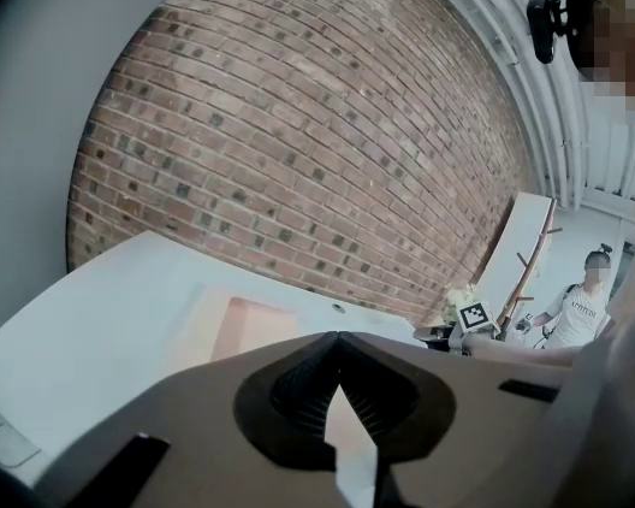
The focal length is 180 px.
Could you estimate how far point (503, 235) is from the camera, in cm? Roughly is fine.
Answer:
91
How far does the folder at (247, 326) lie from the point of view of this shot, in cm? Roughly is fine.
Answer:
40
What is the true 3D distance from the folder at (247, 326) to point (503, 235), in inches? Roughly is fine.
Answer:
63
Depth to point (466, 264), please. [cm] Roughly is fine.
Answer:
99
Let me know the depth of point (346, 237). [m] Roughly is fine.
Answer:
0.69
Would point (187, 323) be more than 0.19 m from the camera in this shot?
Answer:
yes
